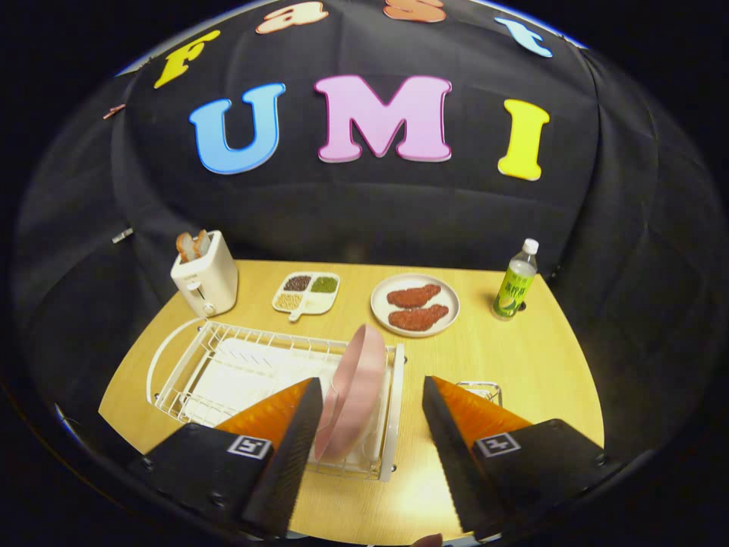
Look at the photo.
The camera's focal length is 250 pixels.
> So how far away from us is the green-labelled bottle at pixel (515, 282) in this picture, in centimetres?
I'd estimate 42.8 centimetres.
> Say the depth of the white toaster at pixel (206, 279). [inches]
Estimated at 18.6 inches.
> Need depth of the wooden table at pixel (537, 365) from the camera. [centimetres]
Maybe 37.3 centimetres.
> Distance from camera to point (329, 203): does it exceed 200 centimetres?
No.
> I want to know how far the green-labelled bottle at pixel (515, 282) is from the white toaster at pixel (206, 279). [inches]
approx 25.6 inches
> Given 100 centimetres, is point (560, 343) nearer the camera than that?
Yes.
